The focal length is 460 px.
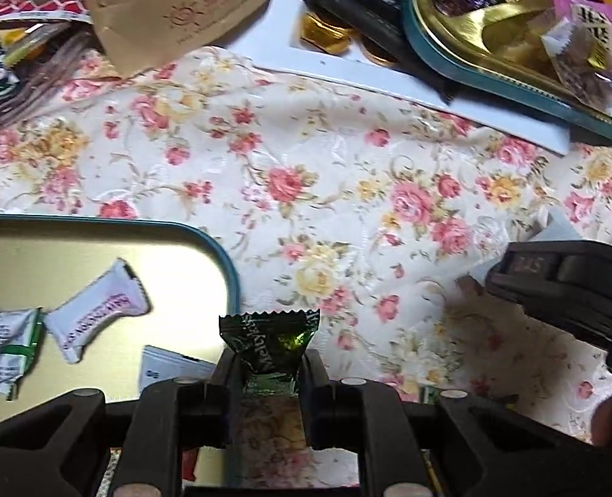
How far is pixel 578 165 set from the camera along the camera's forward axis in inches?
11.20

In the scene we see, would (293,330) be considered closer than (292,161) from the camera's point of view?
Yes

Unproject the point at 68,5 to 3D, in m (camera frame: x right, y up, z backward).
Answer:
(-0.152, 0.160, -0.240)

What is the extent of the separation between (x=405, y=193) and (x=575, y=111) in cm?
13.2

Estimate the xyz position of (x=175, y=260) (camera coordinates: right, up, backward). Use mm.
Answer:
(-75, -7, -257)

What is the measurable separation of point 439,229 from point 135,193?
18.7 cm

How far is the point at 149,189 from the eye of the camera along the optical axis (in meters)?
0.266

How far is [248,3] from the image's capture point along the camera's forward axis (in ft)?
0.899

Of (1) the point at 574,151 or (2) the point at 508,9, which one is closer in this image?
(2) the point at 508,9

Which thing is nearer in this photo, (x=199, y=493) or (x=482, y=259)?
(x=199, y=493)

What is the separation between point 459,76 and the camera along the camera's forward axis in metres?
0.250

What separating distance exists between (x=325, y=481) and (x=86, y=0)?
12.47 inches

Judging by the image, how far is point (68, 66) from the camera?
26.1cm

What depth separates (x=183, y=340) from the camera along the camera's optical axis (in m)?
0.250

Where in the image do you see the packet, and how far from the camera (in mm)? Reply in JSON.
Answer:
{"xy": [557, 228], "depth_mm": 284}

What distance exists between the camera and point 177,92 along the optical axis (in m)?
0.253

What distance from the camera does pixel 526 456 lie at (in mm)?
65

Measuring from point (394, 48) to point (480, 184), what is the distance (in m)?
0.104

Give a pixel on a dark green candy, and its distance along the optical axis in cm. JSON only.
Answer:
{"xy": [270, 351], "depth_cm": 14.4}
